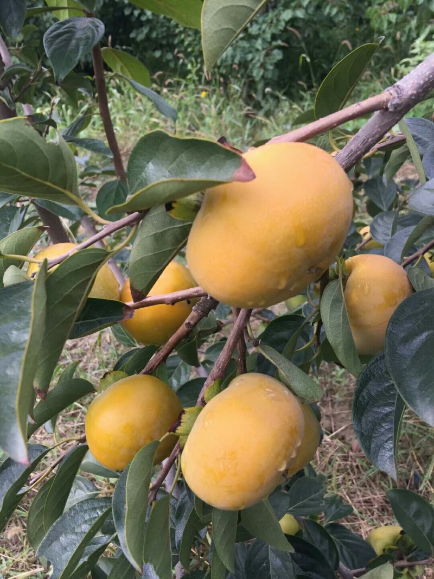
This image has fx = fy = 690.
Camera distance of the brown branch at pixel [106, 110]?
about 786 millimetres
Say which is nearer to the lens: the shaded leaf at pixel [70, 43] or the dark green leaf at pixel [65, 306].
the dark green leaf
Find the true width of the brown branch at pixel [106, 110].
about 11 millimetres
